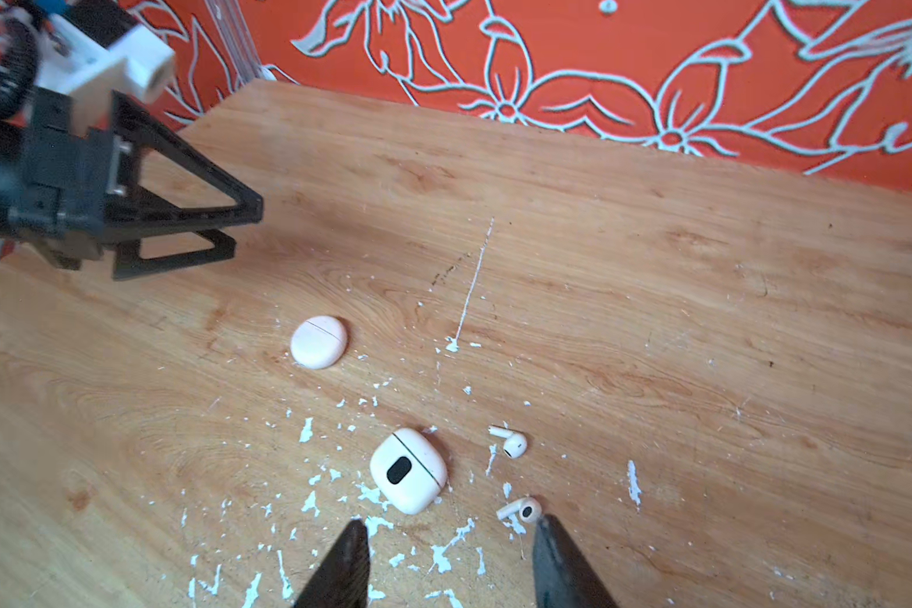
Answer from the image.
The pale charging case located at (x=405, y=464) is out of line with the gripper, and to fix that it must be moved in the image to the right.
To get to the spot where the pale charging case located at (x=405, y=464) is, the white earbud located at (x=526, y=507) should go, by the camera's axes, 3.3 inches to the left, 1.0 inches up and 0.4 inches forward.
